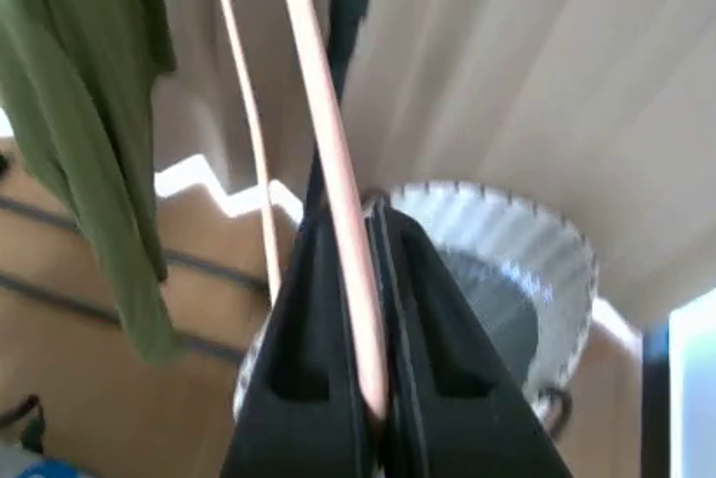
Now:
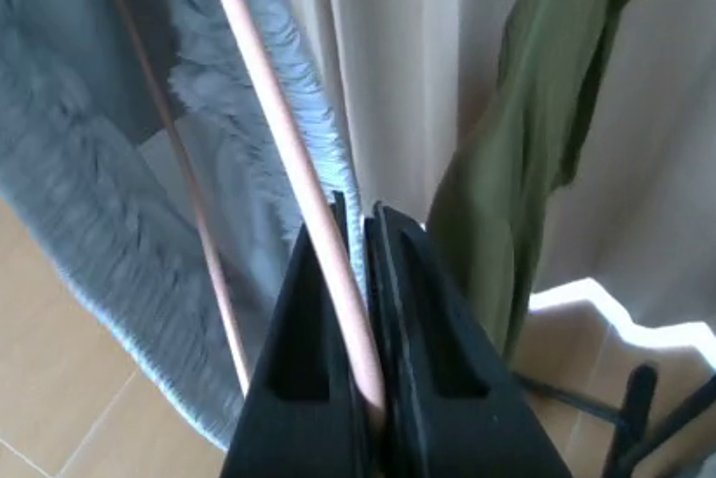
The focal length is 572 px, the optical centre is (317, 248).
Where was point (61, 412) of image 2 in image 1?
out of view
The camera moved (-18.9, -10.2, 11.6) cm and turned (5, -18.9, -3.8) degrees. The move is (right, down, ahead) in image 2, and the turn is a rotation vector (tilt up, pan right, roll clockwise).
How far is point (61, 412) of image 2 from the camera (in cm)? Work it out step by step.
In image 1: out of view, so can't triangulate
Depth ~ 115.8 cm
